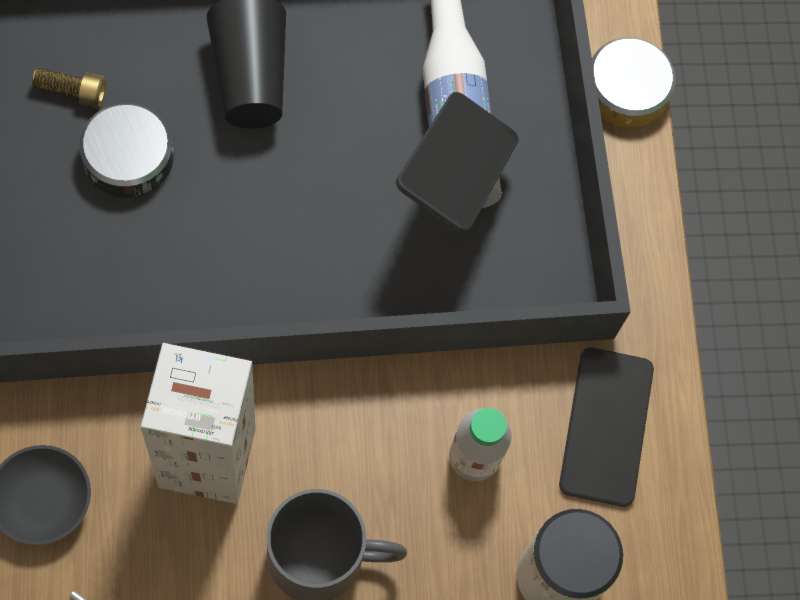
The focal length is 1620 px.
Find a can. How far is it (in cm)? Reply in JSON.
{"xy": [571, 558], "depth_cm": 132.2}
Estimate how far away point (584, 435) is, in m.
1.465
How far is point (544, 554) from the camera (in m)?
1.321
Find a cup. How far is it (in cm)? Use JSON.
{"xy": [249, 59], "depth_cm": 149.9}
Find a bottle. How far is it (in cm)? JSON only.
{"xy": [480, 444], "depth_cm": 137.0}
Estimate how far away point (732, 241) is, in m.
2.502
